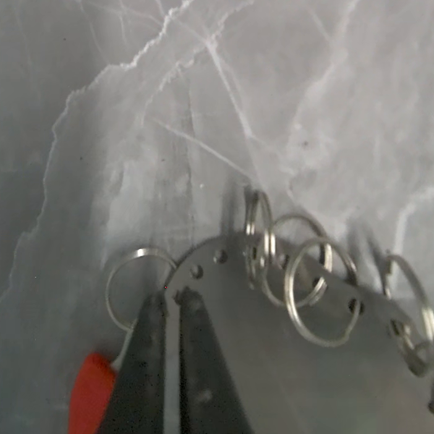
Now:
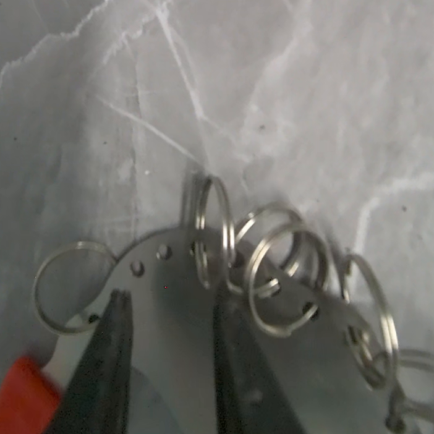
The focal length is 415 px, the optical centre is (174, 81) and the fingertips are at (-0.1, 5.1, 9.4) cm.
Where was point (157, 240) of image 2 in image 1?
[213, 246]
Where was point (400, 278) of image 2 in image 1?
out of view
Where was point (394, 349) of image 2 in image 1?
out of view
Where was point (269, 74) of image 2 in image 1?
[310, 96]
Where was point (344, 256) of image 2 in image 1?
[385, 257]
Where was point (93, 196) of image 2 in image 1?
[153, 208]
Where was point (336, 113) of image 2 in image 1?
[372, 129]
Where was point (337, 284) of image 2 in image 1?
[378, 282]
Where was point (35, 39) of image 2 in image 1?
[97, 69]
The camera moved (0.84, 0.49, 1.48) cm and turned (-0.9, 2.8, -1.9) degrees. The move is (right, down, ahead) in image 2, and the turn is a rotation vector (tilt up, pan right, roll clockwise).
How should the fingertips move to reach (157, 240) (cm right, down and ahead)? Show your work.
Same point in image 1: (213, 246)
Lens distortion: small
Without the rotation = (213, 246) rotated by (0.9, -2.8, 1.9) degrees = (187, 239)
Parallax in x = 187 - 157 = 30 px
Pixels from centre = 187 - 174 = 13 px
Depth = (focal length · move right - pixels from centre · move ahead) / parallax = (415 · 0.84 - 13 · 1.48) / 30 = (348.6 - 19.24) / 30 = 329.36 / 30 = 11.0 cm
Right of the camera ≈ -0.4 cm
Down from the camera ≈ 3.9 cm
From the fingertips = (right, down, depth) - fingertips = (-0.4, 3.9, 11.0) - (-0.1, 5.1, 9.4) = (-0.3, -1.2, 1.6) cm
Between the fingers? no
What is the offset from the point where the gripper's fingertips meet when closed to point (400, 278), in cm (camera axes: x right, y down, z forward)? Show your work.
Same point in image 1: out of view, so can't triangulate
Depth ≈ 9.3 cm
Right of the camera ≈ 5.1 cm
Down from the camera ≈ 4.2 cm
From the fingertips = (right, down, depth) - fingertips = (5.1, 4.2, 9.3) - (-0.1, 5.1, 9.4) = (5.2, -0.9, -0.1) cm
Between the fingers? no
